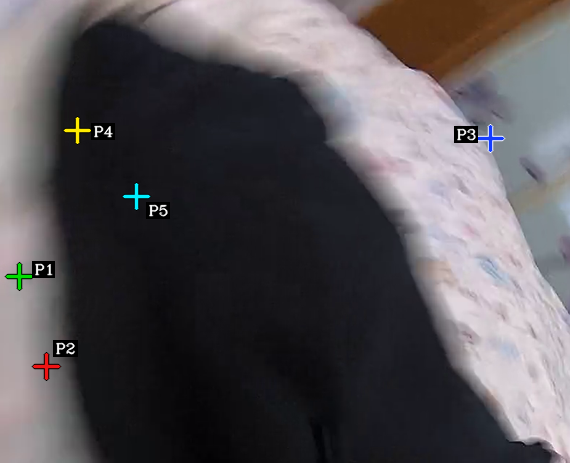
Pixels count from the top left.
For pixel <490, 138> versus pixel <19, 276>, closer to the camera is pixel <19, 276>.
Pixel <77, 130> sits one hundred forty-three millimetres from the camera.
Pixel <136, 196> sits one hundred forty-five millimetres from the camera.
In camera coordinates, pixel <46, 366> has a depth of one hundred two millimetres.
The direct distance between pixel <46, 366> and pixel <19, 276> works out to twenty-six millimetres.
